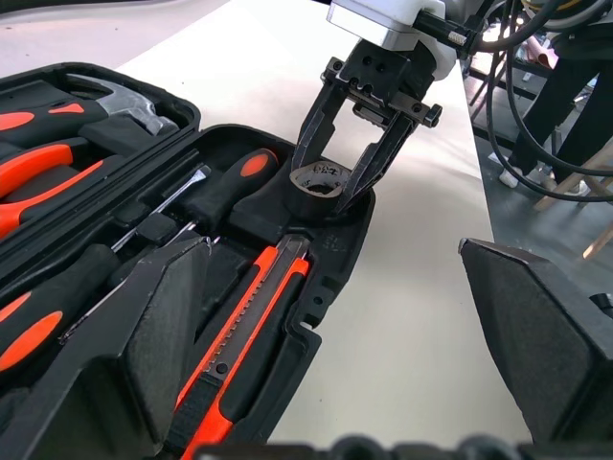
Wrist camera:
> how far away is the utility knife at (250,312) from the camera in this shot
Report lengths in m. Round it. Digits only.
0.19
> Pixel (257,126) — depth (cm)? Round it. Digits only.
32
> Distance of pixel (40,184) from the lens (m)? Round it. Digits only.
0.22
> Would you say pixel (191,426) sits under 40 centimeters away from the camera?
yes
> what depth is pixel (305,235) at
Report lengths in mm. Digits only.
238
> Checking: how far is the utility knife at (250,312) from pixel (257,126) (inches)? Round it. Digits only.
7
